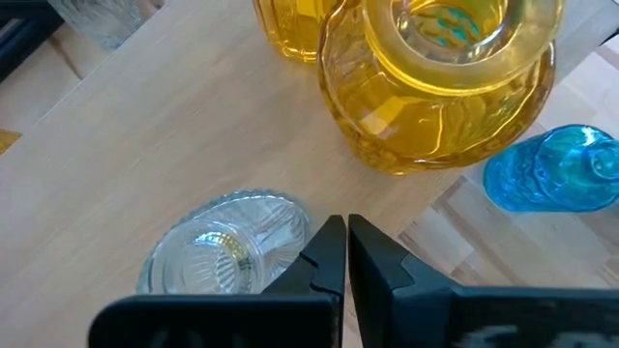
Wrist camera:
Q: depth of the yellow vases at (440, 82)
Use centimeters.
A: around 7.5 centimeters
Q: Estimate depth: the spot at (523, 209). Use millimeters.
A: around 277 millimeters
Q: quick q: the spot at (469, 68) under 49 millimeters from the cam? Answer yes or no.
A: no
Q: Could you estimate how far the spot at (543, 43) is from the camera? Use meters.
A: around 0.075 meters
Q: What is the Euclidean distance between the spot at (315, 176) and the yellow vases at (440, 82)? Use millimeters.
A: around 106 millimeters
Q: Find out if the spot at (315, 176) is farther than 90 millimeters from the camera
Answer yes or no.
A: yes
